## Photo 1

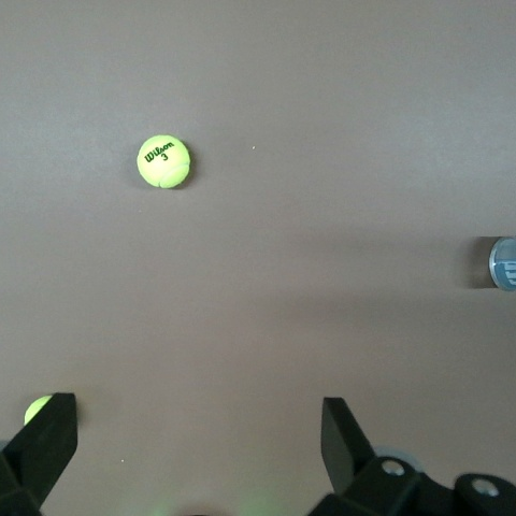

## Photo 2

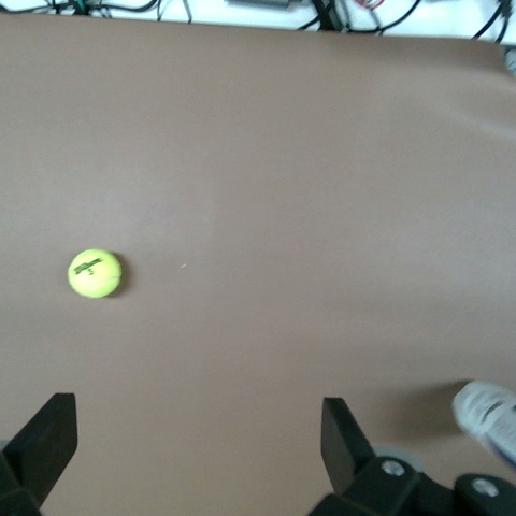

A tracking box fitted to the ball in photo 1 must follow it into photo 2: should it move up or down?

down

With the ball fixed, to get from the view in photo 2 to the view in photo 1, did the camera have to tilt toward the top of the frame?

no

